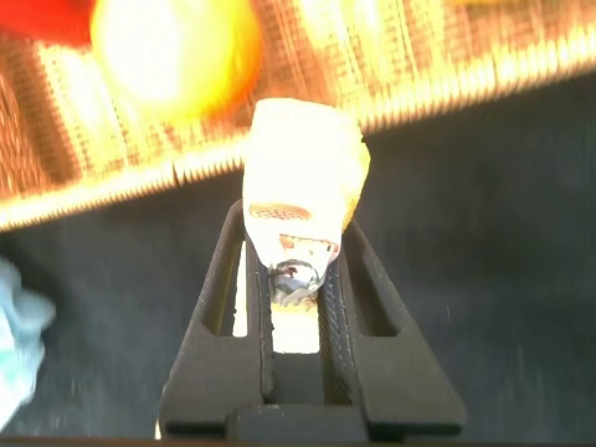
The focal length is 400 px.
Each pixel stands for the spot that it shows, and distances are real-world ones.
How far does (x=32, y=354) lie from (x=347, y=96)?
277mm

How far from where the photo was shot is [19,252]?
0.28 m

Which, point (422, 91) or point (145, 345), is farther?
point (145, 345)

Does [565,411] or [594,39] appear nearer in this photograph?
[594,39]

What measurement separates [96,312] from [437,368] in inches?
10.33

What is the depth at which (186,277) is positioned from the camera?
25.5 centimetres

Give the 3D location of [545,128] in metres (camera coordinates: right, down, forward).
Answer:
(0.119, -0.046, 0.207)

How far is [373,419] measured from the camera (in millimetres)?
70

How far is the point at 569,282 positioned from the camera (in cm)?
22.1

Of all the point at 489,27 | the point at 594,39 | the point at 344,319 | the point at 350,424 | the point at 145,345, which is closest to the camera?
the point at 350,424

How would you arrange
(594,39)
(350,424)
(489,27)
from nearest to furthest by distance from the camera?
1. (350,424)
2. (594,39)
3. (489,27)

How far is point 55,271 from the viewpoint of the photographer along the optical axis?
27.3 centimetres

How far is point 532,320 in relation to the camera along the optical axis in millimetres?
230

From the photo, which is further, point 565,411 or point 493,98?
point 565,411

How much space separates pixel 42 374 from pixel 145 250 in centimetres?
15.2

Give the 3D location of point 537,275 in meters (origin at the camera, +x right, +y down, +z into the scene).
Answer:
(0.124, 0.027, 0.223)

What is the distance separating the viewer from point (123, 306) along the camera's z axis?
270mm

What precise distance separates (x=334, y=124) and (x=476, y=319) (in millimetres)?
187

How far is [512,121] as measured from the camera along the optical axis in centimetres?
20.9

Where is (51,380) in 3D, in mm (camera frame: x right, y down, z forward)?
(-196, 125, 299)

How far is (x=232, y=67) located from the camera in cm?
16.5

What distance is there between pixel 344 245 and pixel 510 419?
205 millimetres

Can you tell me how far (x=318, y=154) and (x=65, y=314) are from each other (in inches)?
10.80
